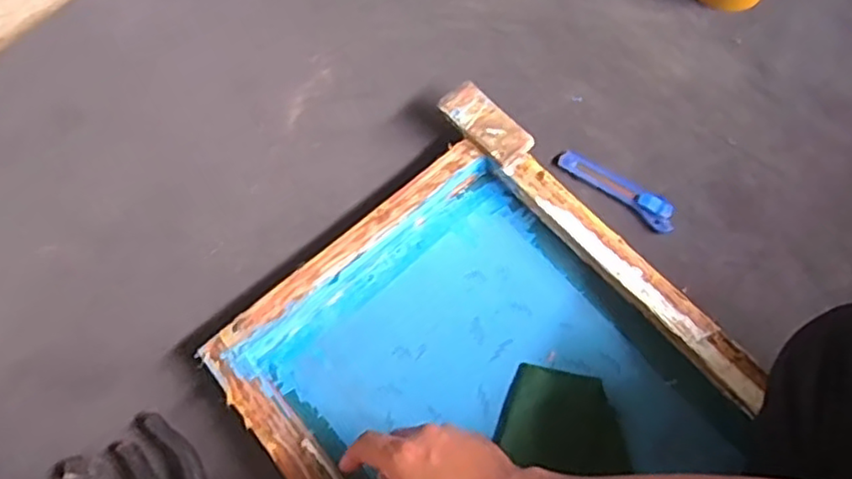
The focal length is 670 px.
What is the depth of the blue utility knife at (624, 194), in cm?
70.4
